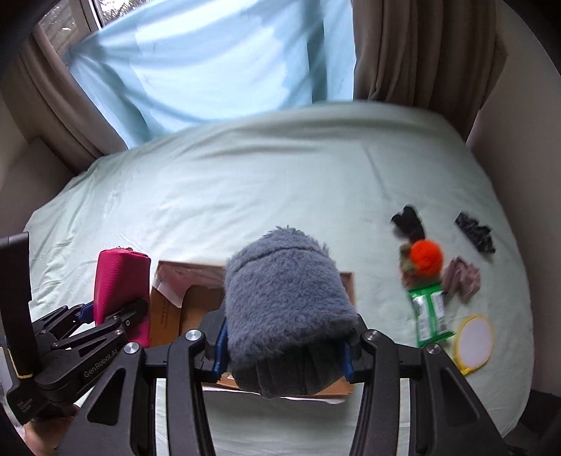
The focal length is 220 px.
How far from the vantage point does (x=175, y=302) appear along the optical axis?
1.137 ft

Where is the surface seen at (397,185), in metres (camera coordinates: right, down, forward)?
(0.264, -0.120, 0.424)

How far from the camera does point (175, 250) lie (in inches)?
17.15

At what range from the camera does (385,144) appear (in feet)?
1.581

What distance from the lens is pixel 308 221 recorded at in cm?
41.9

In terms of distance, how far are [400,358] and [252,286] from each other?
0.228 feet

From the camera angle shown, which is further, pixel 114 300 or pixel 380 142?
pixel 380 142

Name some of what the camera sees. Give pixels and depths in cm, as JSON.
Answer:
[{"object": "light blue cloth", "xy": [217, 63], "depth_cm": 60.0}, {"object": "green packet", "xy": [428, 314], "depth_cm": 27.3}, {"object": "orange pom-pom", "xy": [426, 255], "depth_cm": 29.6}, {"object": "dusty pink scrunchie", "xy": [461, 277], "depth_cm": 27.7}, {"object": "bed", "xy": [245, 182], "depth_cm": 49.0}]

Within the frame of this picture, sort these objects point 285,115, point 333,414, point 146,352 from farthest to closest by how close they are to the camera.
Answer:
point 285,115, point 333,414, point 146,352

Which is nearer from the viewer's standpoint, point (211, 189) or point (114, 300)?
point (114, 300)

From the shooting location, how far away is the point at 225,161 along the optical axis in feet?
1.752

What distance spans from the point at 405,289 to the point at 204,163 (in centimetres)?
56.5

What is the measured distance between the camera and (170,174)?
55.9 centimetres

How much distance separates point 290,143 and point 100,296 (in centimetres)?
52.0

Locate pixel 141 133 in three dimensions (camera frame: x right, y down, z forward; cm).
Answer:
(-73.5, -55.5, 87.1)

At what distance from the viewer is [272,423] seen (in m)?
0.255

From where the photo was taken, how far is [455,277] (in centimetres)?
27.8

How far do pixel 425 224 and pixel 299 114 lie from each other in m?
0.432
